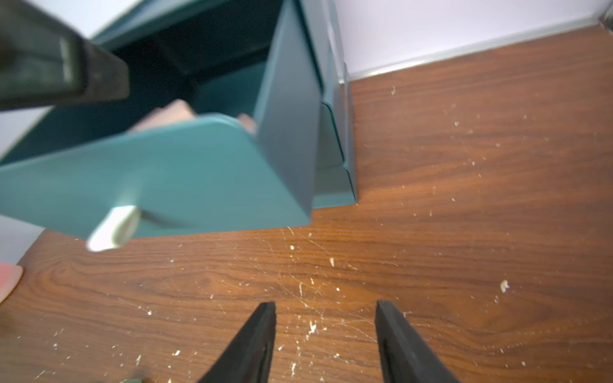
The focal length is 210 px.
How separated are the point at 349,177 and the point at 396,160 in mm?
111

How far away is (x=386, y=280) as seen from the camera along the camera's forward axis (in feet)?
0.771

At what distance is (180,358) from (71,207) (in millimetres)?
233

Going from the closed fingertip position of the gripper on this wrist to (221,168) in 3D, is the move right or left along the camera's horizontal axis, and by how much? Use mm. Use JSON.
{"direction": "left", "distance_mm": 36}

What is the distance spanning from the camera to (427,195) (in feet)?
0.896

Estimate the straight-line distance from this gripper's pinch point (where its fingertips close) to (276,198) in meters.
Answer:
0.051

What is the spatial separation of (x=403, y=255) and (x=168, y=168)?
237mm

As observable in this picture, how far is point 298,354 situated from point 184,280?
0.672 ft

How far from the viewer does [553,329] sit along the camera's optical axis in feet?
0.580

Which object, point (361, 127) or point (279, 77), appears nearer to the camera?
point (279, 77)

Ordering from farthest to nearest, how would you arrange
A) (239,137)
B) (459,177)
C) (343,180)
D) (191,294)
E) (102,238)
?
(191,294), (459,177), (343,180), (102,238), (239,137)

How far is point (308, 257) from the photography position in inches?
10.89

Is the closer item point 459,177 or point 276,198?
point 276,198

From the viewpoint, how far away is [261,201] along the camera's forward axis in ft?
0.327

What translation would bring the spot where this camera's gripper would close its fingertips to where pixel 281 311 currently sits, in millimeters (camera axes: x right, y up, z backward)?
(-39, -79, -156)

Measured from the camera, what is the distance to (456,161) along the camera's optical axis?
0.938ft

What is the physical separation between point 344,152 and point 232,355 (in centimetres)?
18.6

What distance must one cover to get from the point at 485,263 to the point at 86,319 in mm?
557

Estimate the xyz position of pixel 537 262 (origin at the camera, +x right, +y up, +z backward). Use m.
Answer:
(0.212, -0.062, -0.204)

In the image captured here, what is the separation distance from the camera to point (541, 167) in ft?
0.818

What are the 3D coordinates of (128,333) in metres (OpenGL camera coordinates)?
(-0.260, -0.184, -0.300)

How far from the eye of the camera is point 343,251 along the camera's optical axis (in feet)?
0.877

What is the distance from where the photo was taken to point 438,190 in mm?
273

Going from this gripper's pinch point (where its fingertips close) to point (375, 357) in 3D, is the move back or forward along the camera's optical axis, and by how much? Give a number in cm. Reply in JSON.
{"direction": "forward", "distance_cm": 10.7}

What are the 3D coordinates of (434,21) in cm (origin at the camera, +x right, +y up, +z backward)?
(20.8, 27.6, -37.1)

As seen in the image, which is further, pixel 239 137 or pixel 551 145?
pixel 551 145

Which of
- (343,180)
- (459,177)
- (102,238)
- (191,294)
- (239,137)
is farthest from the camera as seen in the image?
(191,294)
